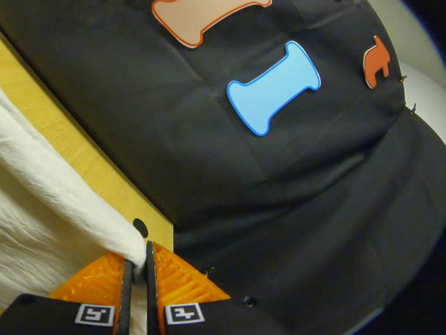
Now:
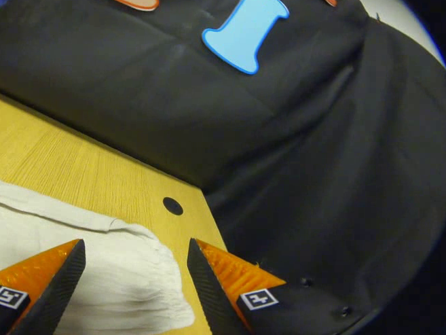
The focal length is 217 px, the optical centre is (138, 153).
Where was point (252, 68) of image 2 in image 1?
[262, 131]
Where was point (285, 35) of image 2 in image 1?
[307, 107]
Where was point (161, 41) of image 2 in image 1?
[190, 79]
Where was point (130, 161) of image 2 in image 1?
[118, 175]
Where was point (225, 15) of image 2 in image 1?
[258, 72]
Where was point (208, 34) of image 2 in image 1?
[233, 86]
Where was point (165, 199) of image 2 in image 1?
[136, 220]
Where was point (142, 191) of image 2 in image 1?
[120, 204]
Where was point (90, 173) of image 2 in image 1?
[76, 170]
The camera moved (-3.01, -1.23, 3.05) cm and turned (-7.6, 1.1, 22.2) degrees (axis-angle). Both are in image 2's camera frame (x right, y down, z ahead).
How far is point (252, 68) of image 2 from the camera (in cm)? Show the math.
Match in image 1: (262, 131)
Lens distortion: too large to triangulate
Estimated depth ≈ 43.9 cm
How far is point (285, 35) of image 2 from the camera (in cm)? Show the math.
Match in image 1: (307, 107)
Lens distortion: too large to triangulate
Estimated depth ≈ 40.2 cm
